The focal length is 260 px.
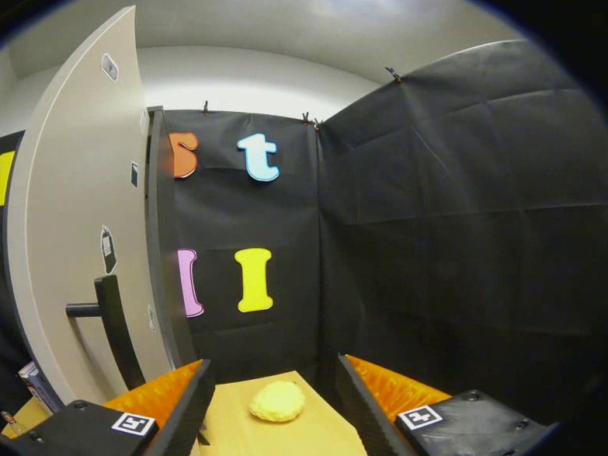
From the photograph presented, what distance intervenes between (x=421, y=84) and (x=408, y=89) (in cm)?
5.5

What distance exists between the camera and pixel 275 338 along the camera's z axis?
89.7cm

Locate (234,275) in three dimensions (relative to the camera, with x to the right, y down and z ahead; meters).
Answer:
(-0.252, 0.196, 0.867)

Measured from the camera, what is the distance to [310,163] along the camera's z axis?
1088 millimetres

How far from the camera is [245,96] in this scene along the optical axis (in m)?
1.032

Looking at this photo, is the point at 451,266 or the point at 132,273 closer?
the point at 132,273

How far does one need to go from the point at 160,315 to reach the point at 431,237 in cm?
66.8

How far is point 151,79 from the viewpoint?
0.833m

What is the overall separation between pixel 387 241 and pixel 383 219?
8.3cm

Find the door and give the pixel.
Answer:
[74,259]

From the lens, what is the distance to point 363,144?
86.3 centimetres

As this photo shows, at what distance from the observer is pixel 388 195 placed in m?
0.763

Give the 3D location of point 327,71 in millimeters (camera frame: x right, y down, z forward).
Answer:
(196, -1173, 1342)

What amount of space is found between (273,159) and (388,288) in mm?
722

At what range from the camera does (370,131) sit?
2.706ft

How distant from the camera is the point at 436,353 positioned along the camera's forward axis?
21.43 inches

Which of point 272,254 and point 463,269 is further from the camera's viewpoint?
point 272,254

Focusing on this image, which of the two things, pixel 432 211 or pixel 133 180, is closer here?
pixel 133 180
